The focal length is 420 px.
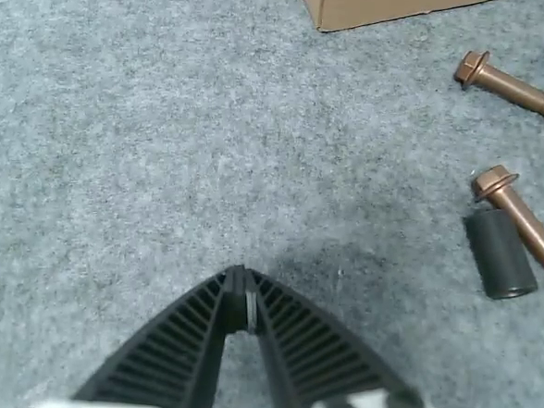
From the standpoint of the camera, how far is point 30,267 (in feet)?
0.584

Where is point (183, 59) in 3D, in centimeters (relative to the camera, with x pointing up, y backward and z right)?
(8.0, -23.2, -4.9)

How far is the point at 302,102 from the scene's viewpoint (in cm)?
22.0

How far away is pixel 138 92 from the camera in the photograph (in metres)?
0.221

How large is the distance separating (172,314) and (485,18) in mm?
250

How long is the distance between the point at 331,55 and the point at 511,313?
0.157m

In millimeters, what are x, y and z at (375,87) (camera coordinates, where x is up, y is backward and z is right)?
(62, -225, 55)

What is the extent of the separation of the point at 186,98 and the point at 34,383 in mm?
146

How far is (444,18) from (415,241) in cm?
14.6

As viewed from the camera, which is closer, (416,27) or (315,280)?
(315,280)

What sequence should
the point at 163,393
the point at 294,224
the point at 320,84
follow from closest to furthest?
the point at 163,393, the point at 294,224, the point at 320,84

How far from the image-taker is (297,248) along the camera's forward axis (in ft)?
0.602

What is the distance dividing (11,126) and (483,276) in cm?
23.2

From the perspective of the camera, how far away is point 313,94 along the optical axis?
0.729ft

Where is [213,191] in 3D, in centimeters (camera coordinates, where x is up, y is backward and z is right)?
(0.6, -19.5, -2.8)

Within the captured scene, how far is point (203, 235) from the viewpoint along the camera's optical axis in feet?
0.609

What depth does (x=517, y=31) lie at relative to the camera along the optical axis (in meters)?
0.245

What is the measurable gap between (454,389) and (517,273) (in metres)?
0.051

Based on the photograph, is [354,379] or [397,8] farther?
[397,8]

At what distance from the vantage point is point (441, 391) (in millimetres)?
159

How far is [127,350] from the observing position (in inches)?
3.65

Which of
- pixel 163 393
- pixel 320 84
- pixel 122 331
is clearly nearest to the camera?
pixel 163 393

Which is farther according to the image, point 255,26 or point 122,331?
point 255,26
